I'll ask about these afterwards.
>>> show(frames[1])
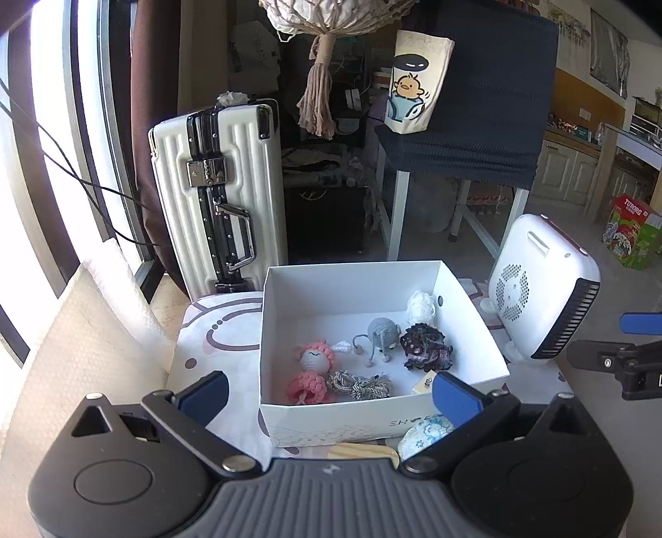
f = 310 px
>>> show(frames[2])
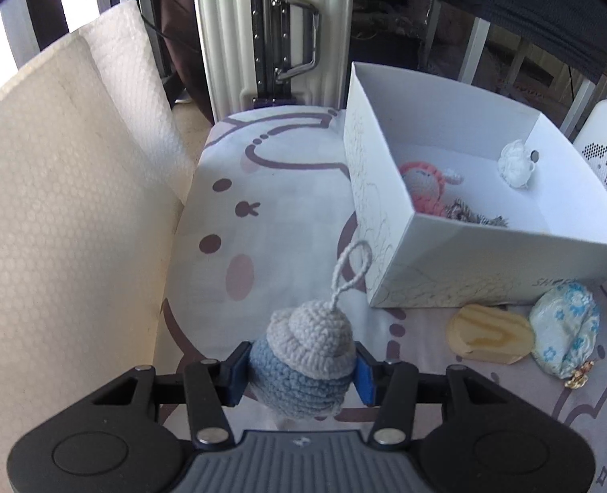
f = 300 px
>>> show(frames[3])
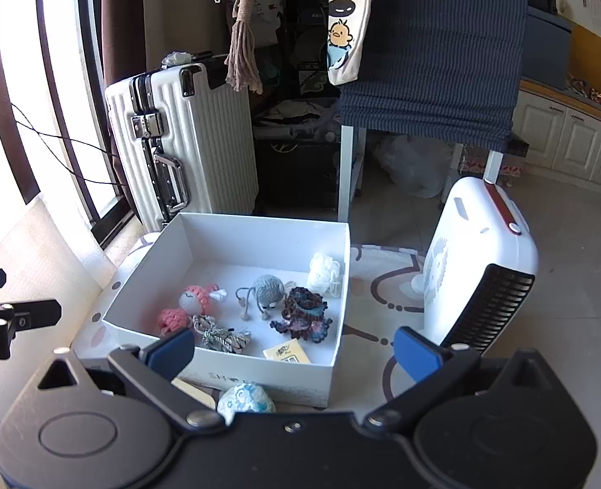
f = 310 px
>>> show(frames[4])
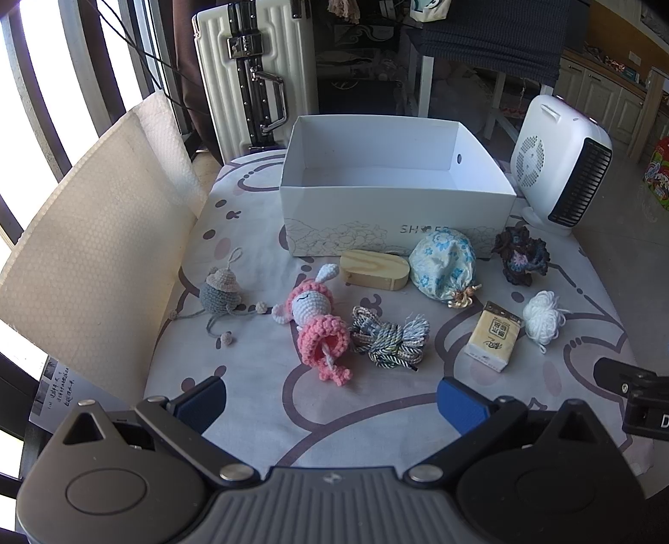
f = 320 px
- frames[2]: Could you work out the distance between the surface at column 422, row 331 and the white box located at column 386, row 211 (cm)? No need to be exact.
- Approx. 11 centimeters.
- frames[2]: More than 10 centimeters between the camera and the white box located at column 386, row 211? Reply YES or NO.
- YES.
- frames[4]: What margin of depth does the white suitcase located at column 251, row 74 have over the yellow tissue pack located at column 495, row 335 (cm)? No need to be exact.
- Approx. 22 centimeters.
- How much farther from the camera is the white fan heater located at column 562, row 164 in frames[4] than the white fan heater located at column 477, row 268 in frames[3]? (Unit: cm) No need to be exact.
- 11 centimeters.
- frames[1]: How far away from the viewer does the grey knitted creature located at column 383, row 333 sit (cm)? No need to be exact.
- Approx. 48 centimeters.
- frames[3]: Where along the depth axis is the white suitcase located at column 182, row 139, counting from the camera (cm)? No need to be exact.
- Approx. 56 centimeters.
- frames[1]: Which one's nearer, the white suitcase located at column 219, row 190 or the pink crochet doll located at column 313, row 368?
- The pink crochet doll.
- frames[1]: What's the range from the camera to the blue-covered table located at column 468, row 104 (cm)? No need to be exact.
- Approx. 50 centimeters.
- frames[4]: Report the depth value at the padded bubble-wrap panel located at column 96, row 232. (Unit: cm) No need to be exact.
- Approx. 32 centimeters.
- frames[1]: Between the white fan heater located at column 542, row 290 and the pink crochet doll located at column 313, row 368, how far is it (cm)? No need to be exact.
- Approx. 40 centimeters.
